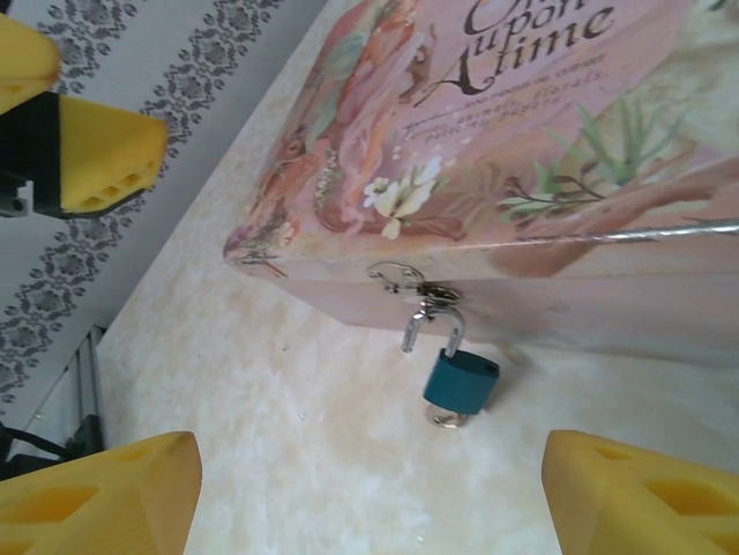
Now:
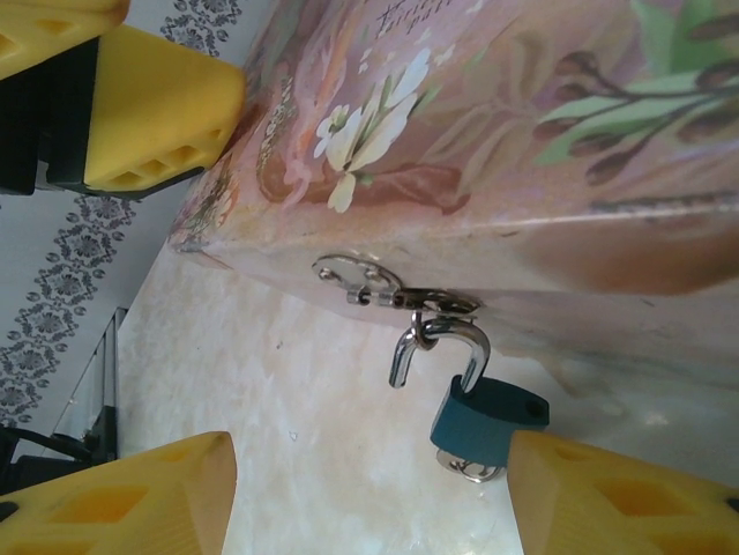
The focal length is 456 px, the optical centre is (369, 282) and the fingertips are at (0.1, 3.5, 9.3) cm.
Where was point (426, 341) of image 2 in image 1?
[429, 318]
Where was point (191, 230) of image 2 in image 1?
[252, 248]
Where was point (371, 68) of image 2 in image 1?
[401, 159]
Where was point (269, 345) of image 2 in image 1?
[275, 349]
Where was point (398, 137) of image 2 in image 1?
[425, 202]
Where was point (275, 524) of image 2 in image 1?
[287, 484]
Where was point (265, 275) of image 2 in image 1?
[316, 280]
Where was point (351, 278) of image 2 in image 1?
[391, 276]
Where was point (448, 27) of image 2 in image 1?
[451, 147]
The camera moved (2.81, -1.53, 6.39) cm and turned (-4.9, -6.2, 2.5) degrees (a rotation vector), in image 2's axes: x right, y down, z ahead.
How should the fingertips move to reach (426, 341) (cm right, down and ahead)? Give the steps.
Same point in image 1: (429, 318)
Lens distortion: small
Without the rotation = (429, 318) rotated by (4.9, 6.2, -2.5) degrees = (481, 275)
Parallax in y = 275 - 341 = -66 px
Pixels from centre = 275 - 282 = -7 px
Depth = (focal length · move down - pixels from centre · move ahead) / parallax = (456 · (-1.53) - (-7) · 6.39) / (-66) = (-697.68 - (-44.73)) / (-66) = -652.95 / (-66) = 9.9 cm
Right of the camera = (x - centre x) · depth / focal length = (426 - 369) · 9.9 / 456 = 1.2 cm
Down from the camera = (y - centre y) · depth / focal length = (341 - 282) · 9.9 / 456 = 1.3 cm
From the fingertips = (right, down, depth) - fingertips = (1.2, 1.3, 9.9) - (0.1, 3.5, 9.3) = (1.1, -2.2, 0.6) cm
Would closing now pinch that exact spot? maybe
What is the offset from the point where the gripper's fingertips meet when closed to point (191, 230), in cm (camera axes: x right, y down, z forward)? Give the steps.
Same point in image 1: (252, 248)
Lens distortion: small
Without the rotation = (252, 248) rotated by (4.9, 6.2, -2.5) degrees = (300, 214)
Parallax in x = 300 - 191 = 109 px
Pixels from centre = 300 - 369 = -69 px
Depth = (focal length · move right - pixels from centre · move ahead) / parallax = (456 · 2.81 - (-69) · 6.39) / 109 = (1281.36 - (-440.91)) / 109 = 1722.27 / 109 = 15.8 cm
Right of the camera = (x - centre x) · depth / focal length = (191 - 369) · 15.8 / 456 = -6.2 cm
Down from the camera = (y - centre y) · depth / focal length = (230 - 282) · 15.8 / 456 = -1.8 cm
From the fingertips = (right, down, depth) - fingertips = (-6.2, -1.8, 15.8) - (0.1, 3.5, 9.3) = (-6.3, -5.3, 6.5) cm
Would closing now pinch that exact spot? no
